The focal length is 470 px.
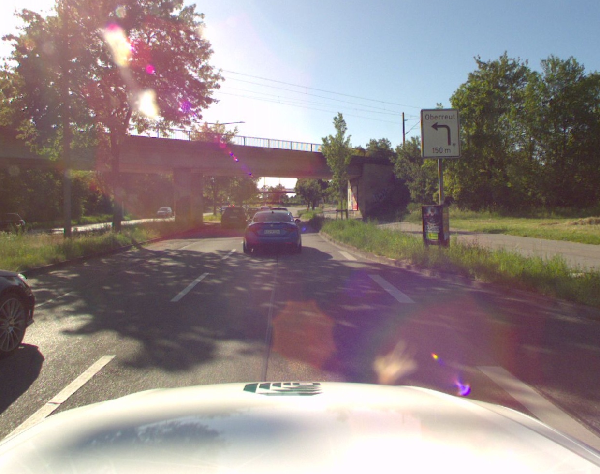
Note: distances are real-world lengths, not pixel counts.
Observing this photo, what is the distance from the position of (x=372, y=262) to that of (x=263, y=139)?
26.5 m

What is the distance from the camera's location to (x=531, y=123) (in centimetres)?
3602

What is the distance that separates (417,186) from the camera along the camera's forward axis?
40.6 meters

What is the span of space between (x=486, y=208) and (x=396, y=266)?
26647 mm

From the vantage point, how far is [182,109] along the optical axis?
2091cm

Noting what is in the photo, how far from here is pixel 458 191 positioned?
117ft

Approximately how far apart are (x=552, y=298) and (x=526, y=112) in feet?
121

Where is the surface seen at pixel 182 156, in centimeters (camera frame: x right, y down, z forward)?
(-870, -587, 3381)

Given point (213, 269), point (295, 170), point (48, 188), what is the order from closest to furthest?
point (213, 269) → point (295, 170) → point (48, 188)

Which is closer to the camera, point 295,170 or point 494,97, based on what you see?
point 494,97

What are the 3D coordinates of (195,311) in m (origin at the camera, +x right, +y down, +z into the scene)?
(-1.52, 1.05, 6.78)

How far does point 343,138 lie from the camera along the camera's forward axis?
27095mm

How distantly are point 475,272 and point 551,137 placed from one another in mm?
31551

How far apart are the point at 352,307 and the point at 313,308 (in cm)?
60

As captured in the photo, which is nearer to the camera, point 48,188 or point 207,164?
point 207,164

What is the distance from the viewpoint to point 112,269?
36.7ft

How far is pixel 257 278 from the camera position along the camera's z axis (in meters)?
9.99

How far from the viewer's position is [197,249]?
16754 millimetres

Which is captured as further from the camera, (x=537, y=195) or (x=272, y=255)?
(x=537, y=195)

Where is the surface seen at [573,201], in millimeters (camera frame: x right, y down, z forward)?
(19436, -2530, 34456)

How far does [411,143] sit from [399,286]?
3669 cm

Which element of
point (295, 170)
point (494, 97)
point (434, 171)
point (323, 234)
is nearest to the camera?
point (323, 234)

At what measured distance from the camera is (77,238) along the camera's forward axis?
16.5m
